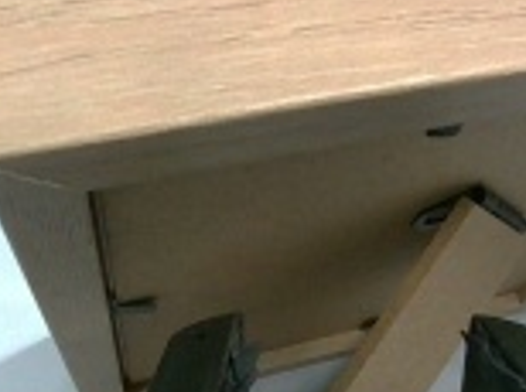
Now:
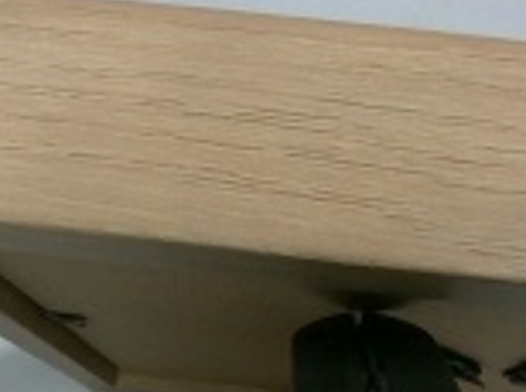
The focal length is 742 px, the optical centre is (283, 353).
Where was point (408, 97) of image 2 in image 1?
out of view
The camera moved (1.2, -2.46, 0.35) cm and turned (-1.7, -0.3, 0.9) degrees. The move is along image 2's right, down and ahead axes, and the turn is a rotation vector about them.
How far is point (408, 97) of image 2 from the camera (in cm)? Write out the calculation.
Match in image 1: out of view, so can't triangulate
Depth ≈ 7.0 cm
